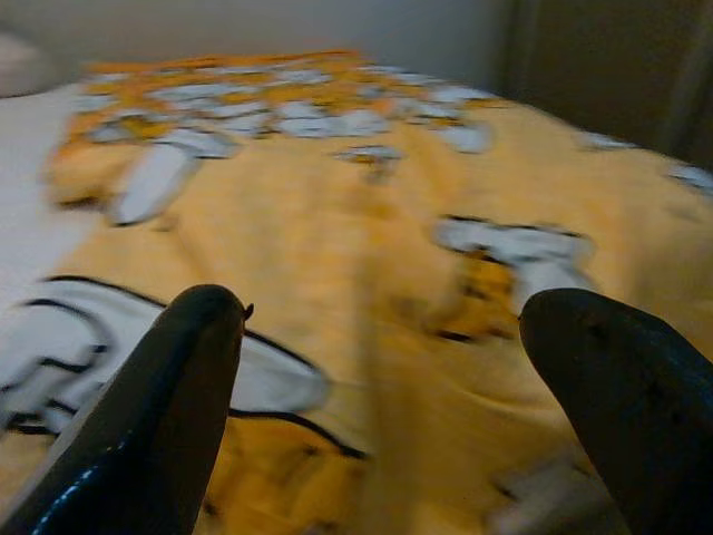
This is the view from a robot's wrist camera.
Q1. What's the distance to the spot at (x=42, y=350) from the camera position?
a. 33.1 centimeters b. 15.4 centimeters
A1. a

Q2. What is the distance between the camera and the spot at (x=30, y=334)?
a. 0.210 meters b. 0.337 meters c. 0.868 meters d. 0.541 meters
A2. b

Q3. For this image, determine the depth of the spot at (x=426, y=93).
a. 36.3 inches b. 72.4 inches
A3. a

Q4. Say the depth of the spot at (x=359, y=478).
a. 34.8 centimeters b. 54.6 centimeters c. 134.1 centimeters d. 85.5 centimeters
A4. a

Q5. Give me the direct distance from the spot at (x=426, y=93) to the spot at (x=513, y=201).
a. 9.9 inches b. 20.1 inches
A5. b

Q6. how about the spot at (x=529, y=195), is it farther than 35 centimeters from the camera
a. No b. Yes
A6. b

